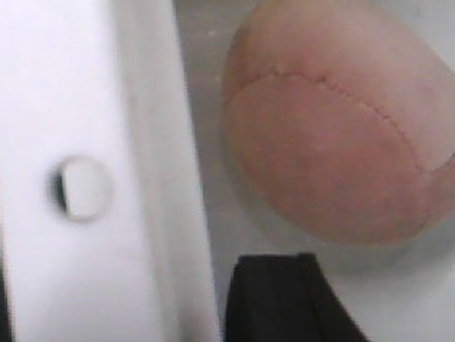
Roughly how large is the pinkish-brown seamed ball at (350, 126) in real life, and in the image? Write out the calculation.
True size ≈ 8.7 cm
Endpoints: (236, 32), (452, 211)
Size in pixels = √((452 - 236)² + (211 - 32)²) = 281 px
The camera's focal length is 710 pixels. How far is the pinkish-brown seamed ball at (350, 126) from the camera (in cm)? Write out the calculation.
Distance = focal length × true size / size in pixels = 710 × 8.7 / 281 = 22.0 cm
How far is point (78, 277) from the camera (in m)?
0.071
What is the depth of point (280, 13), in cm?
22.6
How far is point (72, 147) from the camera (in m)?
0.071
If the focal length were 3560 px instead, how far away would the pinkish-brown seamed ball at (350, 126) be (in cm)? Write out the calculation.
Distance = focal length × true size / size in pixels = 3560 × 8.7 / 281 = 110.2 cm
